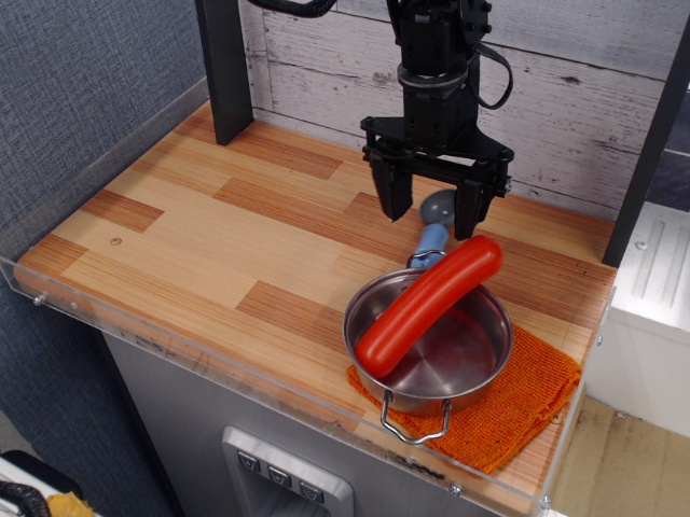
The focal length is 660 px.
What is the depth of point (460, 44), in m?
0.358
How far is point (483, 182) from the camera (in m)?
0.392
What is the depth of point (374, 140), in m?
0.433
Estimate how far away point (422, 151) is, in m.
0.398
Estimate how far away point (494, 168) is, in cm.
40.1
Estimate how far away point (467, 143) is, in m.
0.395
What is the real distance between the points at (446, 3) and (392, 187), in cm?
12.3
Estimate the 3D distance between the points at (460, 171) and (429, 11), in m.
0.099
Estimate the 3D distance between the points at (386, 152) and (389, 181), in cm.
1.9
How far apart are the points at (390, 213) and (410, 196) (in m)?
0.023
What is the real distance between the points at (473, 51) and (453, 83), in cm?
2.2
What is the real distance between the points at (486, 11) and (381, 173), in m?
0.118
